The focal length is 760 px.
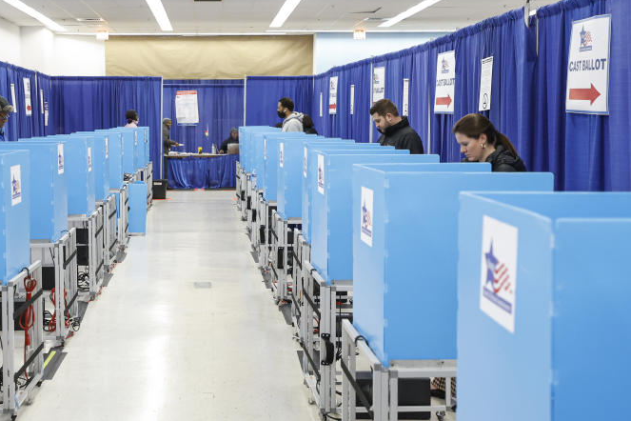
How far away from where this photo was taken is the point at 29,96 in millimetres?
11835

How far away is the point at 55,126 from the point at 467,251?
46.5ft

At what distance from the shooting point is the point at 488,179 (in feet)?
7.19

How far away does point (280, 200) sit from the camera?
5.31 metres

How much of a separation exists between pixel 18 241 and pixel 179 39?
14.1 m

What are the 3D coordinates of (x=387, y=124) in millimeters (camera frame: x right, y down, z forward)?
(480, -574, 5067)

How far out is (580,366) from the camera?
1141 millimetres

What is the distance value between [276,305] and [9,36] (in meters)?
11.3

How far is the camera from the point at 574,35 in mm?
3370

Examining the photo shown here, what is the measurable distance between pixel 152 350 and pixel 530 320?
12.3 ft

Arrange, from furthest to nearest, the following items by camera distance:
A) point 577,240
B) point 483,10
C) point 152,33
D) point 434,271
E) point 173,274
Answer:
point 152,33 → point 483,10 → point 173,274 → point 434,271 → point 577,240

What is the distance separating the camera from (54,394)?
3853mm

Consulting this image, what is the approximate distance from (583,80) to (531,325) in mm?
2355

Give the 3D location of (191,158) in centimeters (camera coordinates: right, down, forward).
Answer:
(-243, -102, 1483)

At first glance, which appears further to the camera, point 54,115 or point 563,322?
point 54,115

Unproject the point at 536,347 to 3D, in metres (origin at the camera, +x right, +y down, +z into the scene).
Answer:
(0.34, 0.21, 1.18)

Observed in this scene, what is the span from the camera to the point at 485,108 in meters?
4.60

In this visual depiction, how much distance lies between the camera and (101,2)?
1210cm

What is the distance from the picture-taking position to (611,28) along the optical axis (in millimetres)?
3049

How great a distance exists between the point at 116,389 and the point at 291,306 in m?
2.00

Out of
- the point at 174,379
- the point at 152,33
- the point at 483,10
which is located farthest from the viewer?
the point at 152,33

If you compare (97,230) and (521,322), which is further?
(97,230)

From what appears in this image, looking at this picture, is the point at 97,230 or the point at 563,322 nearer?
the point at 563,322
